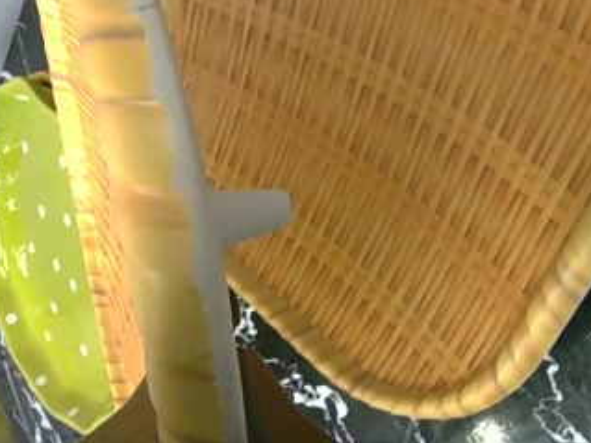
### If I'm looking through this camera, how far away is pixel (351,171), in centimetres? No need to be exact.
25 cm

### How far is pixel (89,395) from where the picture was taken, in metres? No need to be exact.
0.40 m

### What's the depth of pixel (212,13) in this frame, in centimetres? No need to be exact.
28 cm

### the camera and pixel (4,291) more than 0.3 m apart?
yes

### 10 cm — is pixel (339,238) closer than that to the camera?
no

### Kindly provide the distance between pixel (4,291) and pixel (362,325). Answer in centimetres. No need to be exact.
29 cm

